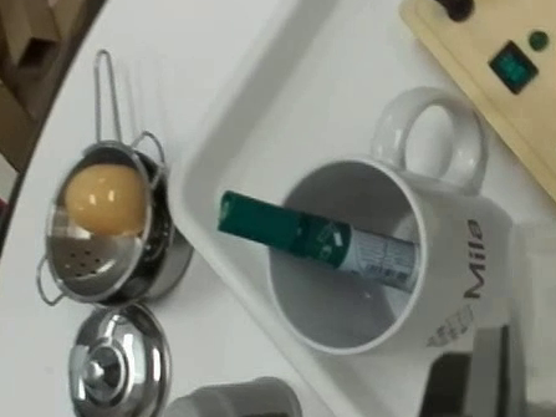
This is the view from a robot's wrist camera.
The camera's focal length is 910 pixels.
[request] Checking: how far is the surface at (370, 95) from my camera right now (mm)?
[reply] approximately 511 mm
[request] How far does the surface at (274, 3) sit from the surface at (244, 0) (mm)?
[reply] approximately 24 mm
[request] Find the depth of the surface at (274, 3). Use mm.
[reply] approximately 569 mm
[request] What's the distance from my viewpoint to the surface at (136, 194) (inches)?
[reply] approximately 22.9 in
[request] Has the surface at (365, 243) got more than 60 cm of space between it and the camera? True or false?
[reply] false
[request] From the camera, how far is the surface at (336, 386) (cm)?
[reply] approximately 48.1 cm
